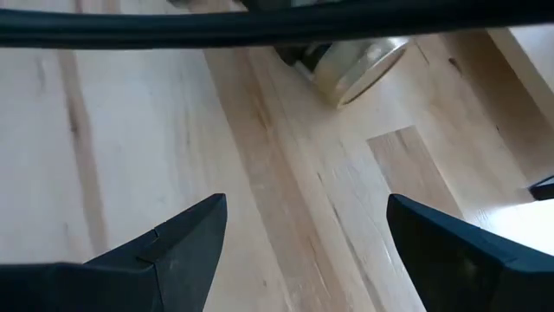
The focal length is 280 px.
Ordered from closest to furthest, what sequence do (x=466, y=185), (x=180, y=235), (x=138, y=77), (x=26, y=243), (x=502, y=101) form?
(x=180, y=235) → (x=26, y=243) → (x=138, y=77) → (x=466, y=185) → (x=502, y=101)

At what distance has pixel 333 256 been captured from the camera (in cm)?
16.2

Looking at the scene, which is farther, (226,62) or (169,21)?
(226,62)

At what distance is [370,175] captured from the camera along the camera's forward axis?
0.184m

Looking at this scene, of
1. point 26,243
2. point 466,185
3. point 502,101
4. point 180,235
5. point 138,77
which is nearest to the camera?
point 180,235

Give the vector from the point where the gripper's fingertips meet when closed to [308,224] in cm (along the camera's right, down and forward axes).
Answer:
(0.6, 2.0, 5.6)

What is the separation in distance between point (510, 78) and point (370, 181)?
0.173m

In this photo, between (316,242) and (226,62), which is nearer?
(316,242)

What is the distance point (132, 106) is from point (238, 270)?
0.115 metres

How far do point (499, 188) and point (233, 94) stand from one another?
0.200 m

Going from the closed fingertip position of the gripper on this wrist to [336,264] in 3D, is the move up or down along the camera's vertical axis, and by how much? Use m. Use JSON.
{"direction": "down", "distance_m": 0.042}

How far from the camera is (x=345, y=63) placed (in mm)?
155

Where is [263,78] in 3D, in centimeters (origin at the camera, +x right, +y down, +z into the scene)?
(-1.2, -5.5, 19.3)

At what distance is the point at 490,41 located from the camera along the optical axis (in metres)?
0.251

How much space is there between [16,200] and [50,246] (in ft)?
0.099

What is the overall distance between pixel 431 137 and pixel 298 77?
0.106 metres

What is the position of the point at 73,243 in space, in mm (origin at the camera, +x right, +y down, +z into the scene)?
(-104, 43, 138)

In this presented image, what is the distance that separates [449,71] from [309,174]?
0.156 m

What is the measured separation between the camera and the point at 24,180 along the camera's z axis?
14.4 centimetres

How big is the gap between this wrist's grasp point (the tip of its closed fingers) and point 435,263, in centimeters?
4.7

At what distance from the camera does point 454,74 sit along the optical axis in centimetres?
22.9

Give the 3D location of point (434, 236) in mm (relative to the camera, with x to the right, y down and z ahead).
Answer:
(43, 22, 77)

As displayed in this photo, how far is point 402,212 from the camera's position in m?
0.094

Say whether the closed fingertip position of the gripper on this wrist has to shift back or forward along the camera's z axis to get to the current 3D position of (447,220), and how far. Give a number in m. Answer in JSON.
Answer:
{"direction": "back", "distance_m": 0.030}

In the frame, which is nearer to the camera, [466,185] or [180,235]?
[180,235]

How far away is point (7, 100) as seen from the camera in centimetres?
15.5

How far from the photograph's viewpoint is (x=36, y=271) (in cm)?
3.4
